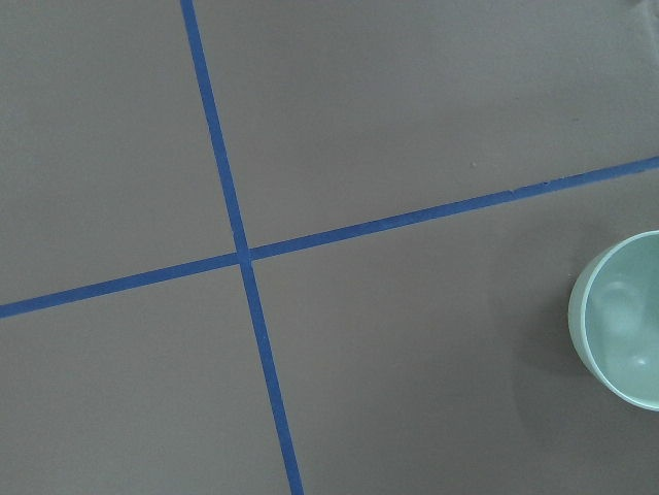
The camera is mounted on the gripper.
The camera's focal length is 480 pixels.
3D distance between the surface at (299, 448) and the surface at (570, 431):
0.23 meters
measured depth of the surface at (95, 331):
0.39 meters
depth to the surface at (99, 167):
0.39 meters
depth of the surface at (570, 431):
0.41 meters
